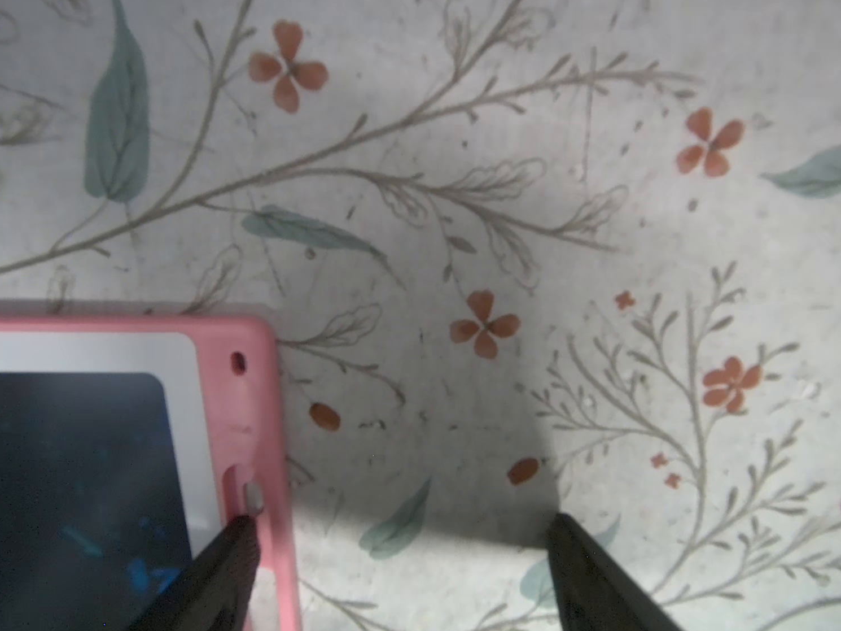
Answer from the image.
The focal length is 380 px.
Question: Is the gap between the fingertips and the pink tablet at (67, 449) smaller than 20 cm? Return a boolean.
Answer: true

